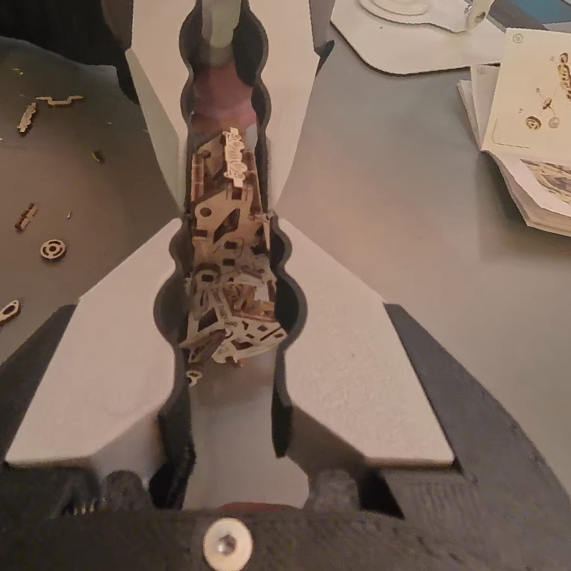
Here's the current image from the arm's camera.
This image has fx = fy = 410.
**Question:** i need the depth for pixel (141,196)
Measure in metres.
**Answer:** Around 0.244 metres.

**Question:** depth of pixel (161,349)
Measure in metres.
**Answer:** It's roughly 0.080 metres from the lens.

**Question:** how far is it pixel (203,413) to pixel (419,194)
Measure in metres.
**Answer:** Estimated: 0.203 metres.

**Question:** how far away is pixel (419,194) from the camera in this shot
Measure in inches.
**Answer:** About 11.4 inches from the camera.

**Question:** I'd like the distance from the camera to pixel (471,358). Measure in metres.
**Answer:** Maybe 0.231 metres.

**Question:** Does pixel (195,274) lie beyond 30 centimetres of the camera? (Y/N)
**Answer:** N

